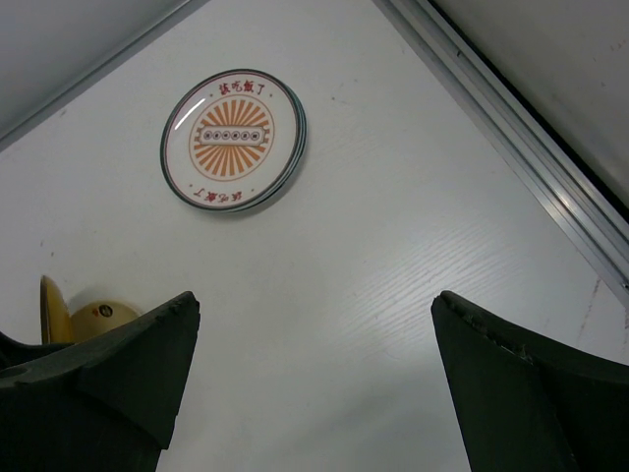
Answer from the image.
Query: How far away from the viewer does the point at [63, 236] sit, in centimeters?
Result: That's 51.3 cm.
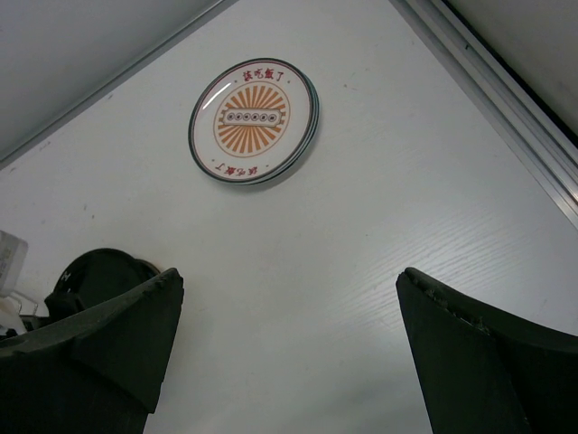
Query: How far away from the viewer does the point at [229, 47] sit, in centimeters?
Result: That's 53.8 cm.
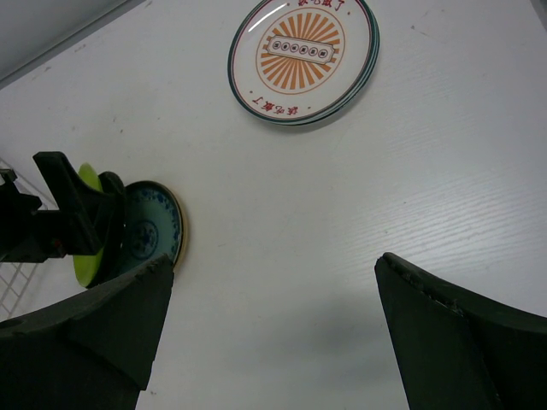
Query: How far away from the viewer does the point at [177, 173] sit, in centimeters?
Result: That's 45.7 cm.
